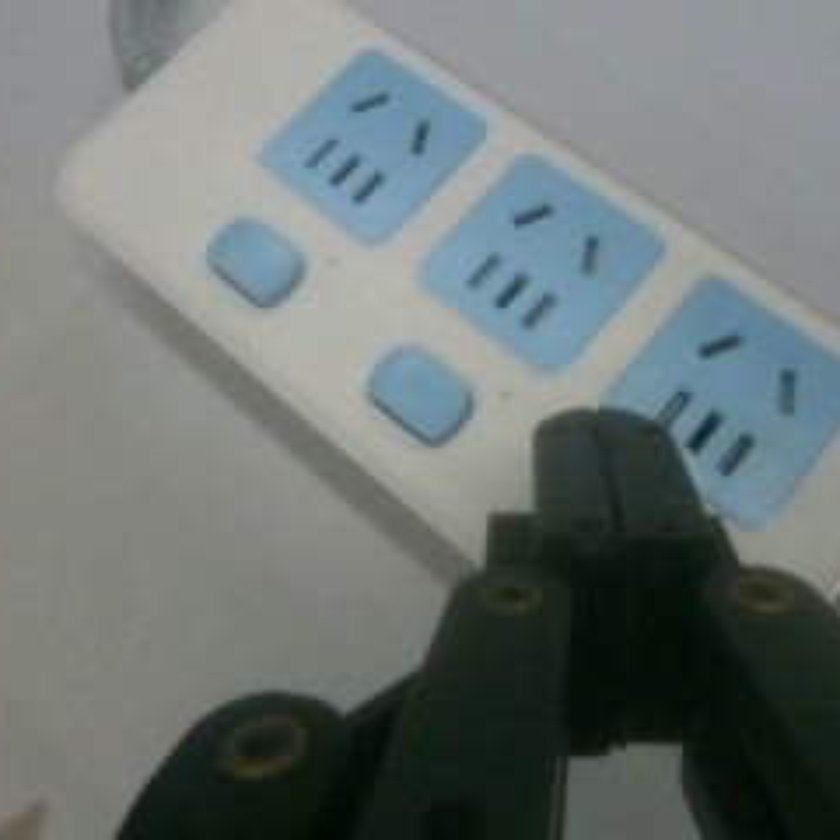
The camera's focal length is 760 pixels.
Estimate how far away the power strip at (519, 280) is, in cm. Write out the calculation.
Physical size ~ 7.0 cm
Endpoints: (385, 482), (595, 168)
Apparent size = sqrt((595 - 385)**2 + (482 - 168)**2) = 378 px
Depth = focal length * physical size / apparent size = 760 * 7.0 / 378 = 14.1 cm
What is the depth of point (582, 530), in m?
0.08
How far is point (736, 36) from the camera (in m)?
0.18
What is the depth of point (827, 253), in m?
0.17
